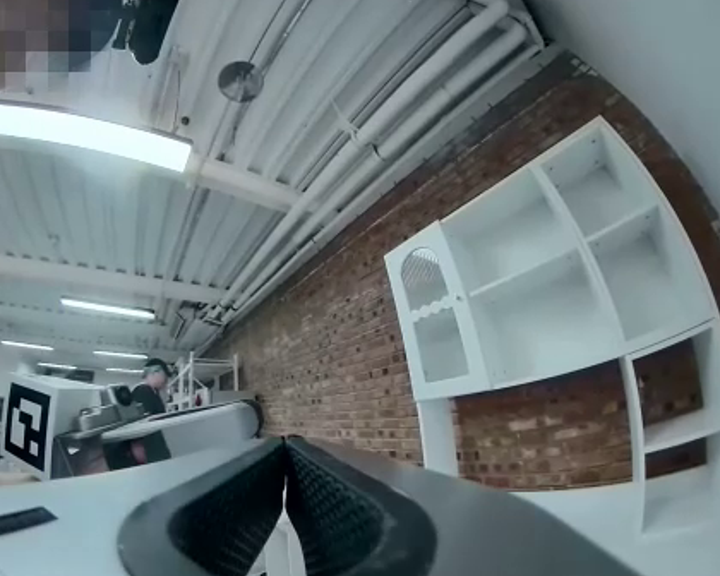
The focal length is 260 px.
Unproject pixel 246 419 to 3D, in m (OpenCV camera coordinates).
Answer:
(-0.073, 0.089, 0.149)

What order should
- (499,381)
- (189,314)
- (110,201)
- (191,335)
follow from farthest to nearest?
(191,335) > (189,314) > (110,201) > (499,381)

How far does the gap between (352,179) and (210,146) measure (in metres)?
0.98

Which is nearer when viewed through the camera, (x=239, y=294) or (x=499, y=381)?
(x=499, y=381)

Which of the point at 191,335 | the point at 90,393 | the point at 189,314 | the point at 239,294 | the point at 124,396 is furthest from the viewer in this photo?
the point at 191,335

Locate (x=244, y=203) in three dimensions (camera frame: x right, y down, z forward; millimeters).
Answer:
(-944, -740, 1992)

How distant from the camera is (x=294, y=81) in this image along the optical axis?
4.105 ft

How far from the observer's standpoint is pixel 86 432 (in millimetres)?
88

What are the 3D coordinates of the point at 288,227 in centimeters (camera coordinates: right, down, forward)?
(-49.9, -44.8, 180.7)

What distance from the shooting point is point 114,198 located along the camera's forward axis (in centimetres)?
144.2

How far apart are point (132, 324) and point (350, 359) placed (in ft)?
12.60

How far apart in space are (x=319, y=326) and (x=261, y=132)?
146.5 cm

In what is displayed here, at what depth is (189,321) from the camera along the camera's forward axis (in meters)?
3.22

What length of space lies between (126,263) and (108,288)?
1.995ft

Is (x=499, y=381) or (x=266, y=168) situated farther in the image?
(x=266, y=168)

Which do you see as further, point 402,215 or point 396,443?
point 402,215

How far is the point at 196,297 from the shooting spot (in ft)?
9.45

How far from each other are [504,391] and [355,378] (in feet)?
2.96

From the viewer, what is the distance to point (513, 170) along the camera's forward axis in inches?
46.34

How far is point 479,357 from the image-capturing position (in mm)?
851

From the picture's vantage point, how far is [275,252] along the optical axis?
2148 mm

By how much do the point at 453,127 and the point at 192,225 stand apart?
2.19m

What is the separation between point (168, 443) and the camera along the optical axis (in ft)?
0.36
